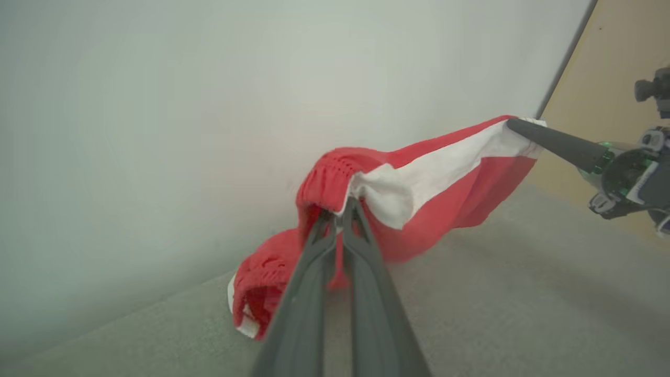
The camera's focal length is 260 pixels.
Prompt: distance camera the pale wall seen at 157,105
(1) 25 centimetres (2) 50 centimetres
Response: 1

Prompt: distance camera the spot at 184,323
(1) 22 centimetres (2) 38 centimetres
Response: 1

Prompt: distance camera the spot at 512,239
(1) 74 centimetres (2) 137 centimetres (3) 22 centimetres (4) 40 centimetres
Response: 4

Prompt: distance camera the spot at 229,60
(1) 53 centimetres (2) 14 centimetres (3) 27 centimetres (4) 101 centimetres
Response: 3

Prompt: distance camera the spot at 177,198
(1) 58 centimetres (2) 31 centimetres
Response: 2

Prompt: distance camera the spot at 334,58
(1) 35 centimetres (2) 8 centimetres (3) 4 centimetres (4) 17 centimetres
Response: 1

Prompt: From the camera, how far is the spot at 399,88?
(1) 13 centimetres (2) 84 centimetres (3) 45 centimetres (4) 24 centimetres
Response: 3

